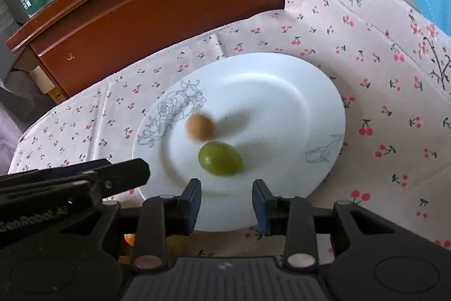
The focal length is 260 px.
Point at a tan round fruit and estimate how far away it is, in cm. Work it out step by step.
Position in the image: (199, 126)
Endpoints: (186, 127), (215, 127)
Span in pixels = 215 - 186 = 29 px
Physical span ≈ 2.8 cm
Distance from the camera = focal length × physical span / span in pixels = 260 × 2.8 / 29 = 25.1 cm
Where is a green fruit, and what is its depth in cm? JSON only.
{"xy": [220, 158], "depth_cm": 20.5}
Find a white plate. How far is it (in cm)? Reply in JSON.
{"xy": [279, 84], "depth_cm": 26.5}
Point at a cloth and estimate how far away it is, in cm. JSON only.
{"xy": [402, 116], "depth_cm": 19.5}
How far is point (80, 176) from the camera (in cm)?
11.2
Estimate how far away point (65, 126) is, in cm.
37.6
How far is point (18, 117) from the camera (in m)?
0.506
